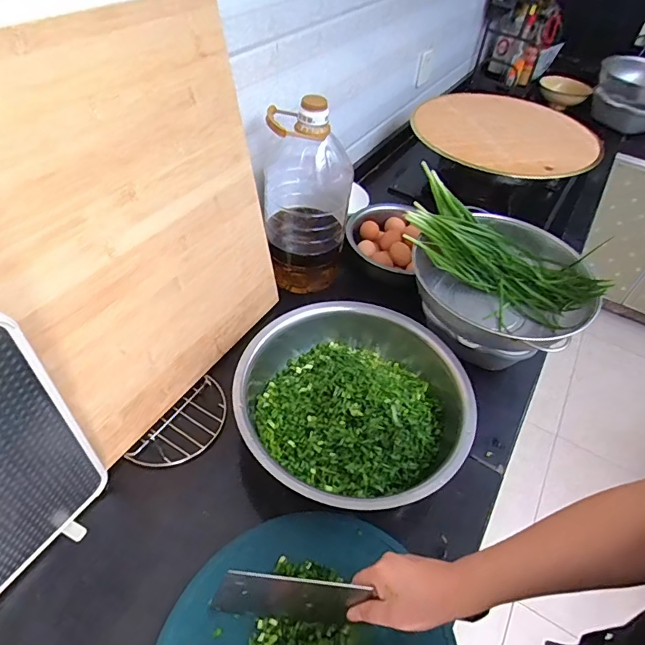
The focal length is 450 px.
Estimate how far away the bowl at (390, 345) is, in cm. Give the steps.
Edge pixels: (232, 405), (477, 407)
Actual span ≈ 38.3 cm
Apparent span = √((477 − 232)² + (407 − 405)²) = 245 px
Distance = focal length × actual span ÷ apparent span = 450 × 38.3 ÷ 245 = 70.3 cm
